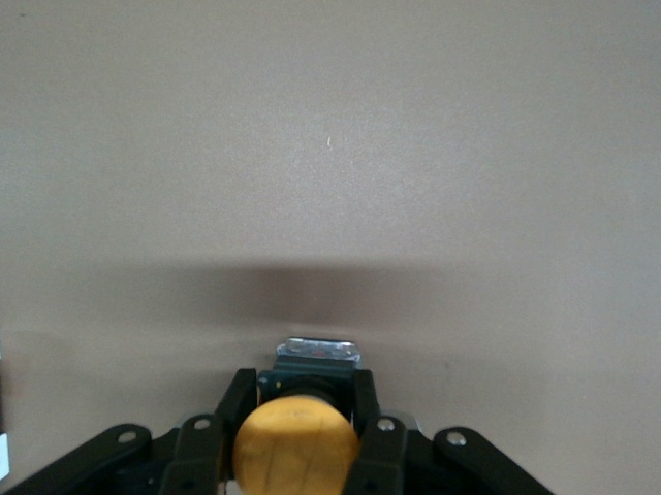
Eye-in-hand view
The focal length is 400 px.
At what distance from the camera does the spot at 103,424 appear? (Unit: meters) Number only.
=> 0.197
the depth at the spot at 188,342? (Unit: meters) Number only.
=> 0.196
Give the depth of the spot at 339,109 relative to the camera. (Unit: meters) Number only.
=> 0.191
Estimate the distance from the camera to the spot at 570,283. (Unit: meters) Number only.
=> 0.199
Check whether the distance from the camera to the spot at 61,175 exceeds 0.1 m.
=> yes
